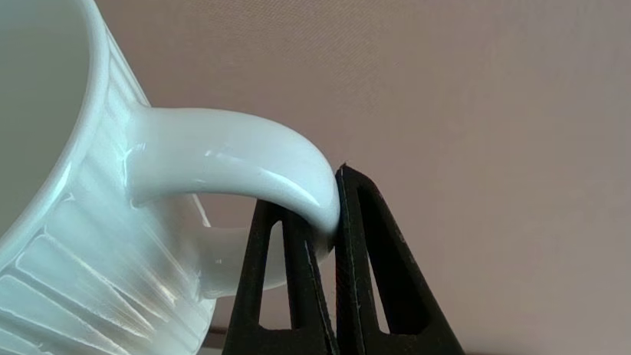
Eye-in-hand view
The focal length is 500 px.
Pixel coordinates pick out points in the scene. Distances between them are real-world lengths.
direct distance the point at <535, 246>–the point at <520, 165>: 7 centimetres
the point at <535, 246> or the point at <556, 346> in front: The point at <535, 246>
far object the point at <565, 265> vs the point at <372, 42>: The point at <565, 265>
estimated depth of the point at <510, 185>: 29 centimetres
the point at <372, 42> / the point at <565, 265> distance: 21 centimetres
depth reading for the point at <520, 165>: 28 centimetres
estimated depth of the point at <317, 57>: 26 centimetres
